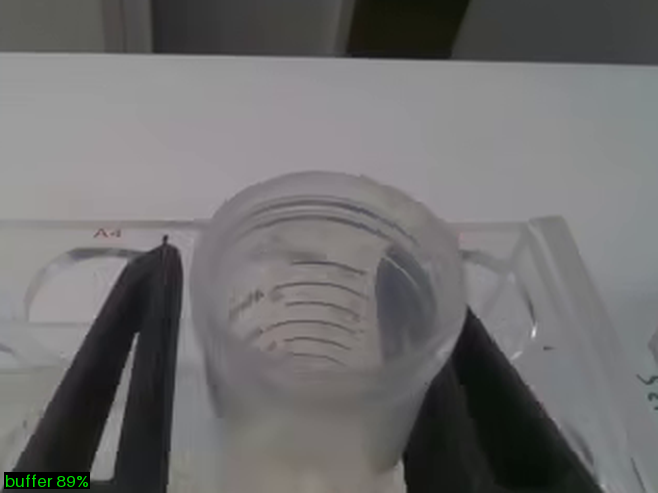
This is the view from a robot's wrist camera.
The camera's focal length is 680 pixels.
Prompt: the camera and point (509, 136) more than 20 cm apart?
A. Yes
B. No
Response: A

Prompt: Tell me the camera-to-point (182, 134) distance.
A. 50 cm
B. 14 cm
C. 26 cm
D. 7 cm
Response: C

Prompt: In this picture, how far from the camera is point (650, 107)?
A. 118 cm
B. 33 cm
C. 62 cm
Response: B

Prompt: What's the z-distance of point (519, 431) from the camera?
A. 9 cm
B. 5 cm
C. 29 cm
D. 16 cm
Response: A

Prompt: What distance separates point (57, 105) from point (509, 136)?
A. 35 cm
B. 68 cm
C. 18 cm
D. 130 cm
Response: C

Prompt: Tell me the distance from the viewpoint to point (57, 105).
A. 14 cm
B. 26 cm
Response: B

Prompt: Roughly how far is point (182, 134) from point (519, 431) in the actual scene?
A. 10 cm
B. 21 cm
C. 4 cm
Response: B

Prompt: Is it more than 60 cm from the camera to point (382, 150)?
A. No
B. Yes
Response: A

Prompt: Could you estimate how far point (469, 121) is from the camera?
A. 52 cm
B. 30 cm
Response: B

